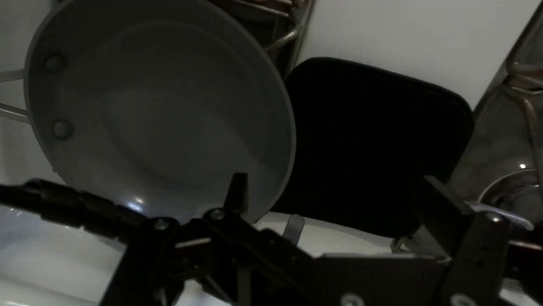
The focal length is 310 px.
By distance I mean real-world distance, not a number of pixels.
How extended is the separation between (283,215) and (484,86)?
0.747 feet

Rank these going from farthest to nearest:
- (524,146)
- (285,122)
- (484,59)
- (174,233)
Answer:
(524,146), (484,59), (285,122), (174,233)

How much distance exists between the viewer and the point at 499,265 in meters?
0.083

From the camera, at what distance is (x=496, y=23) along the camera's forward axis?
0.245 metres

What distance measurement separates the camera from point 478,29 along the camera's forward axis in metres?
0.249

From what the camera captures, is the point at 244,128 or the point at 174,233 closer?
the point at 174,233

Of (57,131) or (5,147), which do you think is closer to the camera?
(57,131)

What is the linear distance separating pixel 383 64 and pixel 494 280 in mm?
225

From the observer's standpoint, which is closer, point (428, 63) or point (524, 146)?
point (428, 63)

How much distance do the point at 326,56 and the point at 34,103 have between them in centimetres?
23.6

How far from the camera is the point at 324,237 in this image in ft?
1.180

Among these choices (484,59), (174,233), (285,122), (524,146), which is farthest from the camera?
(524,146)

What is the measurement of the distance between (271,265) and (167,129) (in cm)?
23.4

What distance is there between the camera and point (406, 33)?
0.255 metres

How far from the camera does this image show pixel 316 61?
0.867 feet

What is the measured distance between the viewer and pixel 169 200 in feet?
1.011

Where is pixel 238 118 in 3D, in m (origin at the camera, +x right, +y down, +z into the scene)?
(-0.030, -0.031, 0.271)

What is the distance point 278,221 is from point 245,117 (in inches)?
5.58

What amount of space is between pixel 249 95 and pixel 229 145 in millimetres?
54

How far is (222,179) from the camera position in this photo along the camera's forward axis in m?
0.302

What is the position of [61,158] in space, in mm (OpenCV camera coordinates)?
(-180, 4, 265)

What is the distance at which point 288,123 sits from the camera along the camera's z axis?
0.741 feet

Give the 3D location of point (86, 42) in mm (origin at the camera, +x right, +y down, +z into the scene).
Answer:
(-142, -85, 237)
